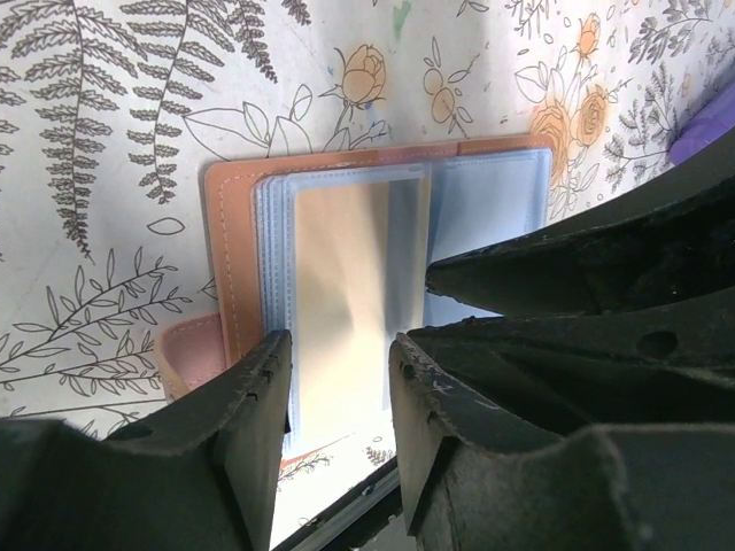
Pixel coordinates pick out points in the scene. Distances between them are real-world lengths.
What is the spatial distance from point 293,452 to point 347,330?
0.157 ft

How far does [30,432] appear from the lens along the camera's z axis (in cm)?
3.3

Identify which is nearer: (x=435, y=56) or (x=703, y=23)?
(x=435, y=56)

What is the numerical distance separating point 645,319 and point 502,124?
113 mm

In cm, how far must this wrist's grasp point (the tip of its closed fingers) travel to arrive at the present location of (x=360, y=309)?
2.7

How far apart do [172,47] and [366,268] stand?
0.088 m

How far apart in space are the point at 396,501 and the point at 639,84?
10.13 inches

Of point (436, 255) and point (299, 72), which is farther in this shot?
point (436, 255)

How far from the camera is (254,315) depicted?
0.147m

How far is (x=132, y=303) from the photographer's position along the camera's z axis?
12.4 cm

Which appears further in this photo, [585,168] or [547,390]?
[585,168]

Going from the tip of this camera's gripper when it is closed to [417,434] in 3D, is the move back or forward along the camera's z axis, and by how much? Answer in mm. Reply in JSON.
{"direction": "back", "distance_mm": 59}

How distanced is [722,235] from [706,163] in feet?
0.071

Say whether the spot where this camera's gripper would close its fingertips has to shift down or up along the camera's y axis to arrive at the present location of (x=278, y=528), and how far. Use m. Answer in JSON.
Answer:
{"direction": "down", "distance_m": 0.073}

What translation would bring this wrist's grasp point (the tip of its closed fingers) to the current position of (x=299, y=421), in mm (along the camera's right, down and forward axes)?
(-15, 31, 21)

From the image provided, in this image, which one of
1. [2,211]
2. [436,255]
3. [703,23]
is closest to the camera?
[2,211]

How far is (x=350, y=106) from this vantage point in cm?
15.4

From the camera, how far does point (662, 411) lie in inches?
5.37

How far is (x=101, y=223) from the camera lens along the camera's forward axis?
0.114 meters

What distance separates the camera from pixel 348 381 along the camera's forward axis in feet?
0.590

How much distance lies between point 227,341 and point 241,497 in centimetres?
7.2

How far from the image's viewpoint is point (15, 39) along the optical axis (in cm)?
9.5

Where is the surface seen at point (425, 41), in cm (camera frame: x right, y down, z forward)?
(1.9, -7.9, 16.8)

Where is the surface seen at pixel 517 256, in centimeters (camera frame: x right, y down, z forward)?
(5.0, -0.6, 16.9)

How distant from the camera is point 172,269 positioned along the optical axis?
0.422ft

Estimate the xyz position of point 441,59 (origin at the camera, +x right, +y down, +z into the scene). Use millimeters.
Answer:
(26, -76, 175)

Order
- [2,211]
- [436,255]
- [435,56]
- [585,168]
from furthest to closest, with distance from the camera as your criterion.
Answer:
[585,168], [436,255], [435,56], [2,211]
